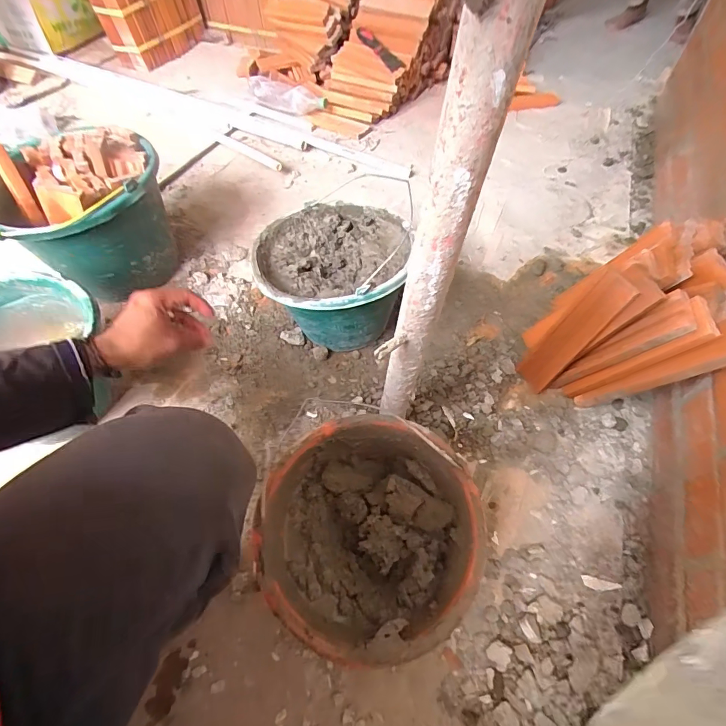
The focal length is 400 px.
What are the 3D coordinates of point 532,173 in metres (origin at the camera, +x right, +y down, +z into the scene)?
(0.456, -0.511, 1.090)

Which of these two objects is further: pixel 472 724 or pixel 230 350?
pixel 230 350

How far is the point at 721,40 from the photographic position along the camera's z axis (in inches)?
39.65

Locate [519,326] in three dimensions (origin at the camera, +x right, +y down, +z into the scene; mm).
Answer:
(304, -70, 785)

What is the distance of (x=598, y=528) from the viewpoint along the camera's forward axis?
578mm

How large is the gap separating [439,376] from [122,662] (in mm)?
568

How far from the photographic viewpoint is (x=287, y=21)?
1.266 meters

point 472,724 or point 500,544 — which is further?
point 500,544

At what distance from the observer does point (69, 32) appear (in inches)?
59.17

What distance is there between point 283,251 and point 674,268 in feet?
1.955

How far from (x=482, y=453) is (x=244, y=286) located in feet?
1.903

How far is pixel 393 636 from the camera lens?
1.271 ft

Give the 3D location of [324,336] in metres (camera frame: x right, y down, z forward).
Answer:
(-0.067, -0.047, 0.707)

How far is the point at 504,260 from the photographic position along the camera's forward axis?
2.936 ft

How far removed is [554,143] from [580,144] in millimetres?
73

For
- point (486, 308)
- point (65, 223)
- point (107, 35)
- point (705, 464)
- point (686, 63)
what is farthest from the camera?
point (107, 35)

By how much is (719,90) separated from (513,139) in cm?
45.9

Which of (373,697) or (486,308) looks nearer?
(373,697)

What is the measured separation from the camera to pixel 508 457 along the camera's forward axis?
0.639 metres

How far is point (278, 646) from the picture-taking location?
1.652 feet

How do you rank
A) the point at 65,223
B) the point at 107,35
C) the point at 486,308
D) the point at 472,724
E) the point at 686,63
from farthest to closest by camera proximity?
the point at 107,35 → the point at 686,63 → the point at 486,308 → the point at 65,223 → the point at 472,724

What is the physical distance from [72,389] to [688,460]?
0.759 meters

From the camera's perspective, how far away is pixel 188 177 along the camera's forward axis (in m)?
1.097
